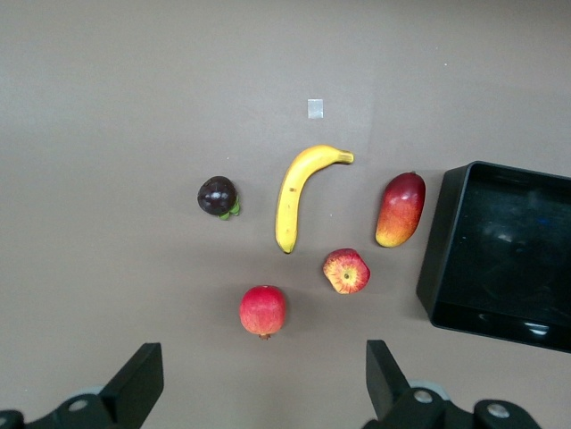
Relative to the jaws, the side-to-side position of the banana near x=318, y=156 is 56mm to the right.
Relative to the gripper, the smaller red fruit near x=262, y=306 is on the left.
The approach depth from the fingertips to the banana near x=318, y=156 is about 383mm.
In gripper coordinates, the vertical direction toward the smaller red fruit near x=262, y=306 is down.
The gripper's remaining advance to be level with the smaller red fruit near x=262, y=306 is 365mm.
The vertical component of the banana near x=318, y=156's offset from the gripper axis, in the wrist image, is 124mm up.
